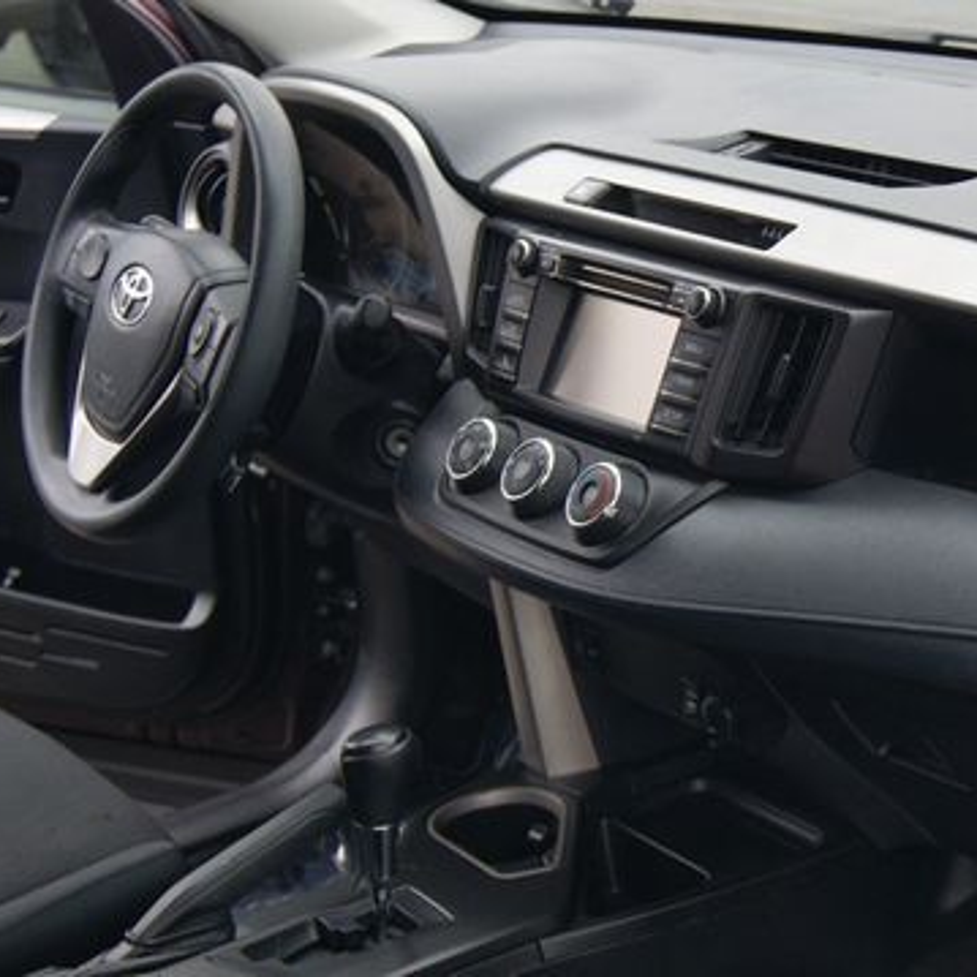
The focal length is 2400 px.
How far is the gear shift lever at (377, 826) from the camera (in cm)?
161.4
